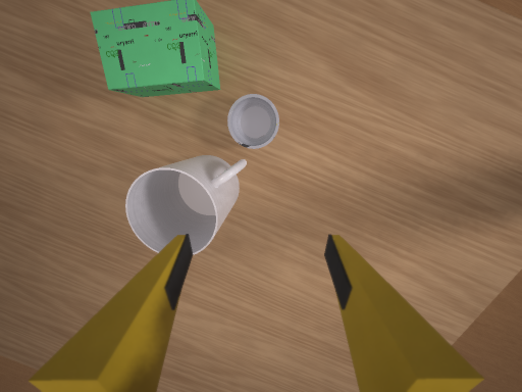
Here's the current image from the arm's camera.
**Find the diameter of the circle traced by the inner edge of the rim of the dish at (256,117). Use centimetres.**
around 6.0 centimetres

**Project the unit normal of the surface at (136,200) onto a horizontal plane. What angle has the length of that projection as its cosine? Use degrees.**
around 0°

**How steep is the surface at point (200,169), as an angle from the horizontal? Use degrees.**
around 89°

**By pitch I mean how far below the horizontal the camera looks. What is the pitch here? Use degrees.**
around 72°

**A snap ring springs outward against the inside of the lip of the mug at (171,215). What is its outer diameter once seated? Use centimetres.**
around 9.5 centimetres

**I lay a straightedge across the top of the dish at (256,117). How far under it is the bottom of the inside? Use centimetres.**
around 2.3 centimetres

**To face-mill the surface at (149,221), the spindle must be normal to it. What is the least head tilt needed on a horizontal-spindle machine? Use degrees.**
around 1°

